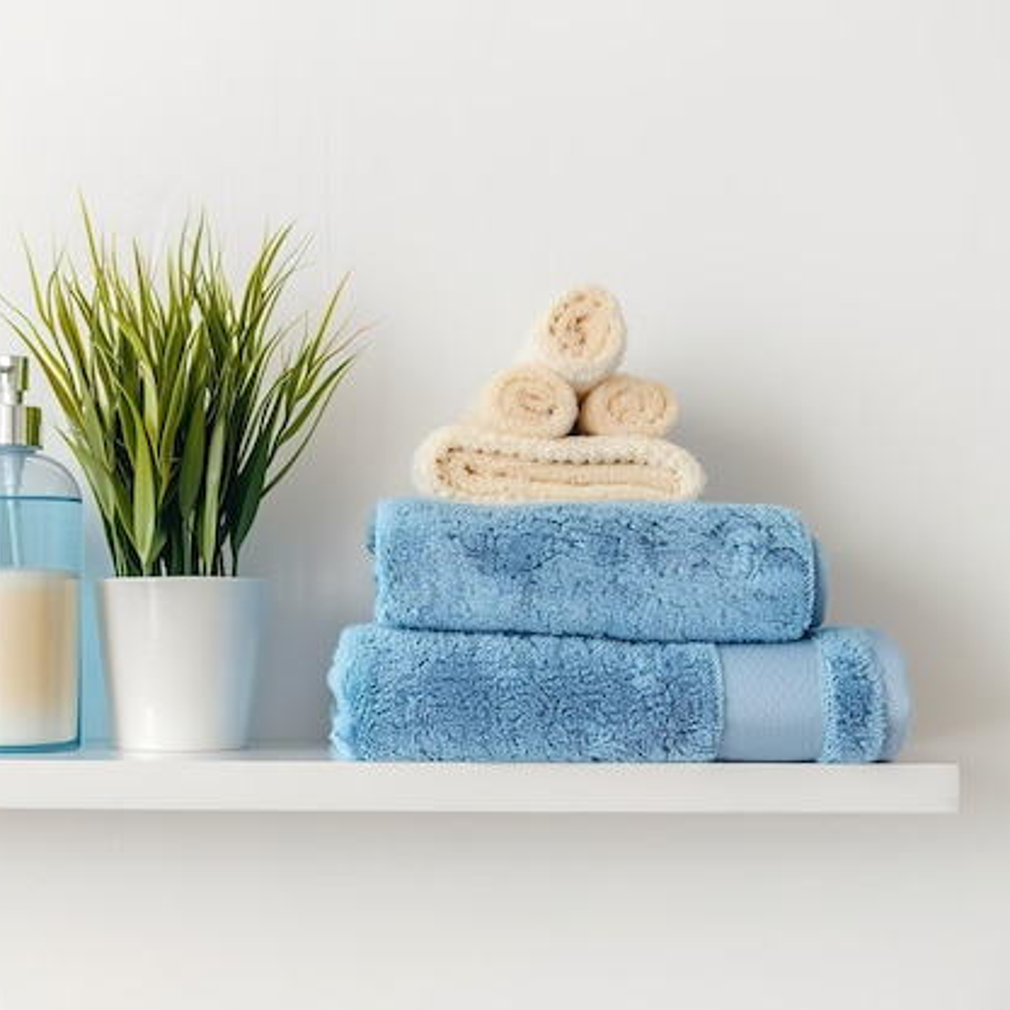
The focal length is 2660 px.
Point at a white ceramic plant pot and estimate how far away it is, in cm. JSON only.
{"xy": [180, 660], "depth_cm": 136.0}
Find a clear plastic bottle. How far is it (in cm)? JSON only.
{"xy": [10, 589], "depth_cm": 135.1}
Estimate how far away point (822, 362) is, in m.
1.477
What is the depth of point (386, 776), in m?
1.314
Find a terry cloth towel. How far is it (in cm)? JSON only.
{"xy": [613, 698], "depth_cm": 130.9}
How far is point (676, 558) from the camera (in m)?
1.324
